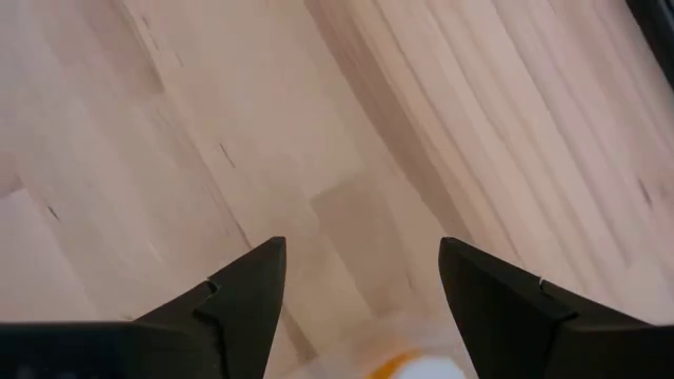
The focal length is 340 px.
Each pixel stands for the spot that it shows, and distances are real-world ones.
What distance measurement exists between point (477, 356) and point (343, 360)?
0.156 metres

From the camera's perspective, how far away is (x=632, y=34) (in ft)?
0.947

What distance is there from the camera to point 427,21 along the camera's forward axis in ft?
0.853

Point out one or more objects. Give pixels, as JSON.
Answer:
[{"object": "capped bottle", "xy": [422, 365]}]

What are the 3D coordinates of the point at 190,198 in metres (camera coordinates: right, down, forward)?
(-0.089, 0.004, 0.210)

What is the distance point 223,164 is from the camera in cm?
21.7

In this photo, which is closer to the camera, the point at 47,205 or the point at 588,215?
the point at 47,205

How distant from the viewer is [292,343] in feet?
0.709

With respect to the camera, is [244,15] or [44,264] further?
[244,15]

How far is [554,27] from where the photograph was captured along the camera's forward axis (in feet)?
0.921

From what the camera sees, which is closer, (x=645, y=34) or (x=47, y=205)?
(x=47, y=205)

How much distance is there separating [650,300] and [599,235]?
0.058 meters

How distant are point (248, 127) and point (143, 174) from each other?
6.9 centimetres

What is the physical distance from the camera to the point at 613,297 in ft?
0.853

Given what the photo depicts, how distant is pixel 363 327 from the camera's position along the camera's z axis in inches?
8.96

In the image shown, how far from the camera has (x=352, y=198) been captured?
23.4cm

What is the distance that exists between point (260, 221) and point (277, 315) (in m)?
0.129

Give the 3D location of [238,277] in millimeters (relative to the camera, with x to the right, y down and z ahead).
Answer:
(-21, 19, 75)
